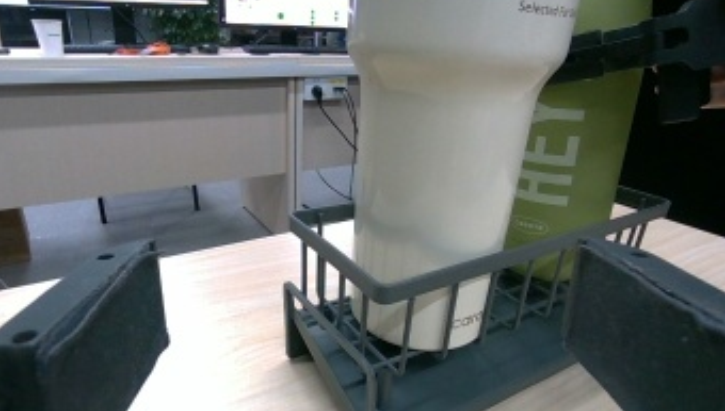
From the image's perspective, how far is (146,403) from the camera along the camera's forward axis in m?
0.245

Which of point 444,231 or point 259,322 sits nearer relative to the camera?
point 444,231

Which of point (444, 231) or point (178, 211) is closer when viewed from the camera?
point (444, 231)

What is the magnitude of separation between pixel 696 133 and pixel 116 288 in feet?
3.276

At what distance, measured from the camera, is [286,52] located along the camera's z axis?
69.68 inches

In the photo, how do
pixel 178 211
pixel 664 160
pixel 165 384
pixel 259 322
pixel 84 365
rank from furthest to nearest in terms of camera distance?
pixel 178 211
pixel 664 160
pixel 259 322
pixel 165 384
pixel 84 365

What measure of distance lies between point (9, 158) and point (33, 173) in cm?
6.9

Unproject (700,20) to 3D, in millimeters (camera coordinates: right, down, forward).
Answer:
(142, -78, 208)

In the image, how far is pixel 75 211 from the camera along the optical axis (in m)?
2.044

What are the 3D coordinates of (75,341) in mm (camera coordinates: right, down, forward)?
(-40, 19, 60)

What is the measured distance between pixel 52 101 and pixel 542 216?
4.498 feet

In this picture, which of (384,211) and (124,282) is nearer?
(124,282)

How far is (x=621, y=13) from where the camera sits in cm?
25.4

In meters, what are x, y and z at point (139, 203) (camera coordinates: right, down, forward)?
(-1.098, -0.011, 2.194)

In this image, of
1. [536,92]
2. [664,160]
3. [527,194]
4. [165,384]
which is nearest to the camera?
[536,92]

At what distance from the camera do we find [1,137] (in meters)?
1.179

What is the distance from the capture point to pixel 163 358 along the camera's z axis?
10.99 inches

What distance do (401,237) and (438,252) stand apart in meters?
0.018

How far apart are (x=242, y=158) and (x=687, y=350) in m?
1.608

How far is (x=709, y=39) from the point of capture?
0.209 metres

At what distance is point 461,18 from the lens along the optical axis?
0.171 m

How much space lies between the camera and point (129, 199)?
88.30 inches
